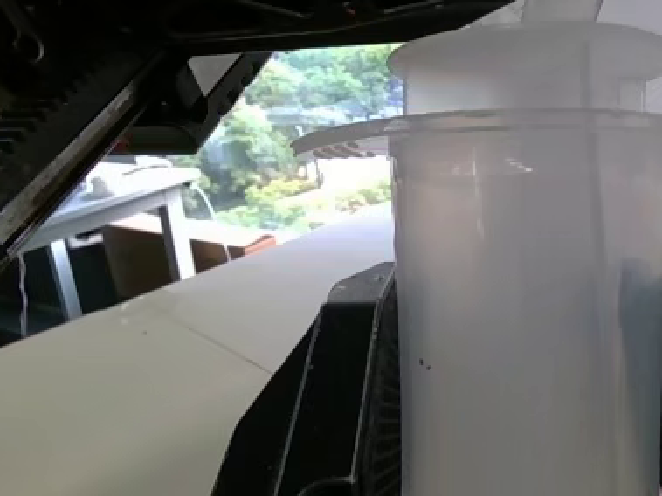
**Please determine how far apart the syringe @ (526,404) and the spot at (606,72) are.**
The distance of the syringe @ (526,404) from the spot at (606,72) is about 3.8 cm.

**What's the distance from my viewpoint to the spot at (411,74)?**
The estimated depth of the spot at (411,74) from the camera is 8.2 cm.

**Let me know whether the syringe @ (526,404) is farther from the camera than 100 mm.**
Nope.

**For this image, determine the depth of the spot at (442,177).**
The distance from the camera to the spot at (442,177) is 7.8 cm.

